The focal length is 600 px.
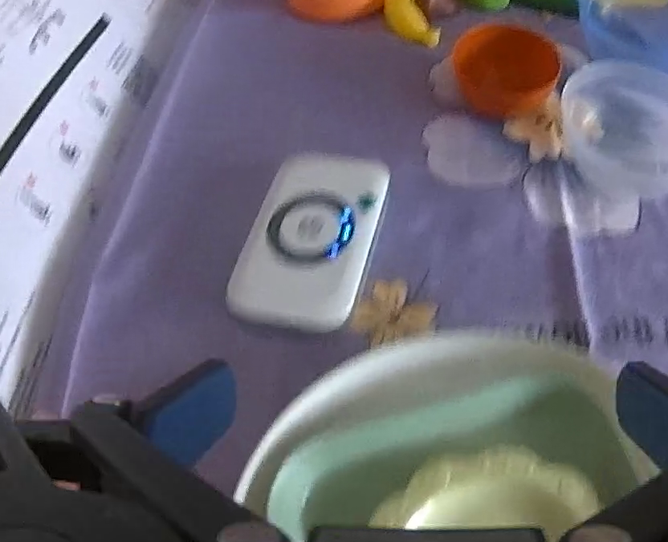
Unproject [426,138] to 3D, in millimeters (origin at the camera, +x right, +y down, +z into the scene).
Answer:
(53, -77, 338)

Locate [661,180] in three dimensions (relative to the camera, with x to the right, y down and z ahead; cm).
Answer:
(16.6, -4.4, 26.8)

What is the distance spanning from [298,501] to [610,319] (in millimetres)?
163

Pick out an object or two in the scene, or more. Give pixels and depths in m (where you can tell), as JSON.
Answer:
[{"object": "clear bowl", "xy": [639, 128]}, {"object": "pale green bowl", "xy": [458, 428], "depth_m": 0.230}, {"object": "small orange bowl", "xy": [506, 63], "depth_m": 0.338}, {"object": "small blue bowl", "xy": [649, 24], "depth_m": 0.385}, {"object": "toy banana", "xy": [409, 20], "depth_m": 0.386}]

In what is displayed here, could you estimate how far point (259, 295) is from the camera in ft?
0.900

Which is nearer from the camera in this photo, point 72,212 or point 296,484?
point 296,484

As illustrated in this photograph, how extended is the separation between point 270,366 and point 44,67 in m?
0.264

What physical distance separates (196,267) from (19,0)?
245 mm

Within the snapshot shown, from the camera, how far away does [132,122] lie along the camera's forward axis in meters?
0.414

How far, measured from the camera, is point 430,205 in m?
0.310

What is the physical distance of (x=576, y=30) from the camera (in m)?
0.388

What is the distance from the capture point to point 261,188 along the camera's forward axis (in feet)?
1.084

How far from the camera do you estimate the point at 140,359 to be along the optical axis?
0.918 feet

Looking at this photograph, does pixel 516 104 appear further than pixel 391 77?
No

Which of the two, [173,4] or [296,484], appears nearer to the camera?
[296,484]

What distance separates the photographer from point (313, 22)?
16.36 inches

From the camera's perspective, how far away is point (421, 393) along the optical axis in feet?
0.779

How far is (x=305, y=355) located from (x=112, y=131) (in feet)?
0.779
